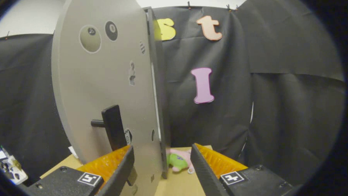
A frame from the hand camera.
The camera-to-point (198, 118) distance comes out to 102.8 centimeters.
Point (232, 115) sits 100.8 centimeters from the camera.
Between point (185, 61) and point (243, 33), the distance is 62.5 centimeters.
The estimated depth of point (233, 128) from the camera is 102.7 centimeters.
